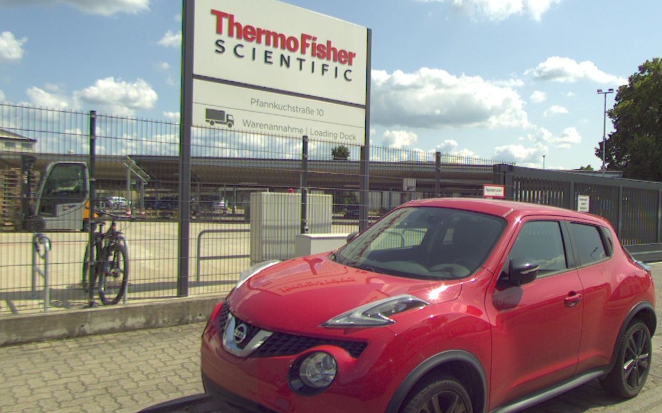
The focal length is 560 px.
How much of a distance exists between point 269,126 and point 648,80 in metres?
38.4

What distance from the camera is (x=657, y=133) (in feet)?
127

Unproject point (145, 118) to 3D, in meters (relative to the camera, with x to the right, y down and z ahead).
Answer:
(-1.88, -0.86, 5.82)

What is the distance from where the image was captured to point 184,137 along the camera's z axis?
739cm

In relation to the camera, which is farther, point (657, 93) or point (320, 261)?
point (657, 93)

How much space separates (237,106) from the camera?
25.9 ft

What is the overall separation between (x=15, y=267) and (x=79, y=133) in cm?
481

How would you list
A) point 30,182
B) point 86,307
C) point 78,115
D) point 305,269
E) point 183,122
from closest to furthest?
point 305,269
point 78,115
point 183,122
point 86,307
point 30,182

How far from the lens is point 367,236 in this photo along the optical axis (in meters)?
4.34

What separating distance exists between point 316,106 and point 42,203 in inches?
445

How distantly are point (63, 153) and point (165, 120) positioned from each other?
34.1m

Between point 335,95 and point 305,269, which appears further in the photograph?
point 335,95

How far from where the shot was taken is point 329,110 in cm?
885

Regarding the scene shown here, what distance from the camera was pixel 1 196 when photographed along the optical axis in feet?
64.1

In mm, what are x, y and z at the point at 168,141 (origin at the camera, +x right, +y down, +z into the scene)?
(-1732, -667, 6071)

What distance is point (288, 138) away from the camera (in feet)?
22.8

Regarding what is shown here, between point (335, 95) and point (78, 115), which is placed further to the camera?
point (335, 95)

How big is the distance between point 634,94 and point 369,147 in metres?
40.0

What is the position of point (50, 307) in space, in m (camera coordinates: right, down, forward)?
(-3.24, 1.13, 6.64)

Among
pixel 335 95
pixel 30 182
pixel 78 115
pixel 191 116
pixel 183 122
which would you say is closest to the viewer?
pixel 78 115

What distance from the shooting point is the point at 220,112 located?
7.75 m

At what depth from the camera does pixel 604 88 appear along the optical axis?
37329 millimetres

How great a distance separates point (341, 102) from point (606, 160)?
112 feet
